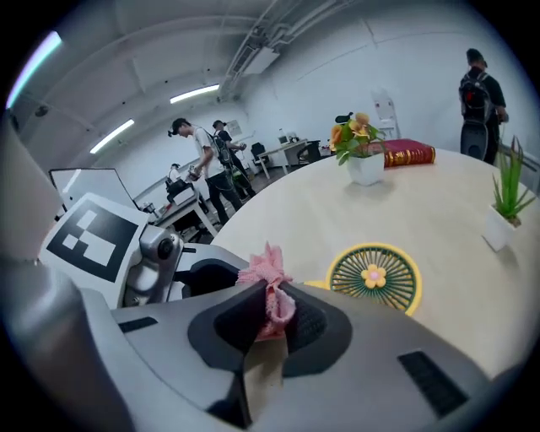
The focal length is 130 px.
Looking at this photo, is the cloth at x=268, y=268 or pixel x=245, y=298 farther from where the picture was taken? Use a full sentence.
Between the cloth at x=268, y=268 and pixel x=245, y=298, the greater distance from the camera belongs to the cloth at x=268, y=268.

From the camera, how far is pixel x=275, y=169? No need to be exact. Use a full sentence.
The camera depth at pixel x=275, y=169 is 447 centimetres.

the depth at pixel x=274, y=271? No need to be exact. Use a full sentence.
From the viewpoint of this photo, pixel x=274, y=271 is 11 centimetres away.

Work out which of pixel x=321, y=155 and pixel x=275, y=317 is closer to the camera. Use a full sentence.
Of pixel x=321, y=155 and pixel x=275, y=317, nearest the camera position is pixel x=275, y=317.

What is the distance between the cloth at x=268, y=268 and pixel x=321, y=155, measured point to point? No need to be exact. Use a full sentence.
Measured point to point, the cloth at x=268, y=268 and pixel x=321, y=155 are 263 centimetres apart.

